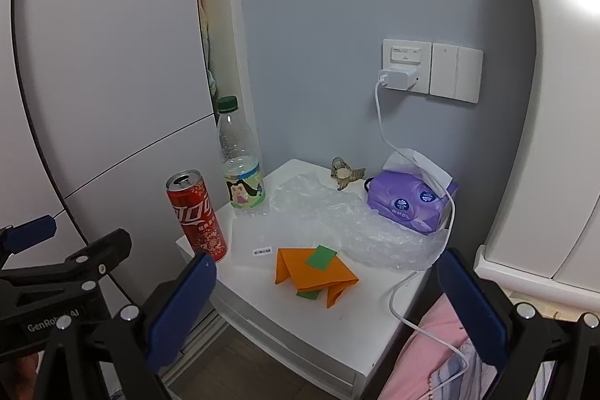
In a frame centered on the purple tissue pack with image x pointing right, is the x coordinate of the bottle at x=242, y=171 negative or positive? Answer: negative
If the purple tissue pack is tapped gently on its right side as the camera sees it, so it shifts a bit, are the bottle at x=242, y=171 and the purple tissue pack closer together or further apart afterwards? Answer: closer together
